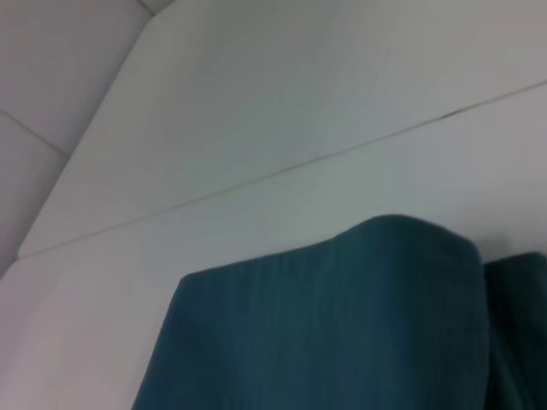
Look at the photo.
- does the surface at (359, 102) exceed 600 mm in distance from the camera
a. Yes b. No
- b
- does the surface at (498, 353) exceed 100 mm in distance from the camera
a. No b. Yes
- b
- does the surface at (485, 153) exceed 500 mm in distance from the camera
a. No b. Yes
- a
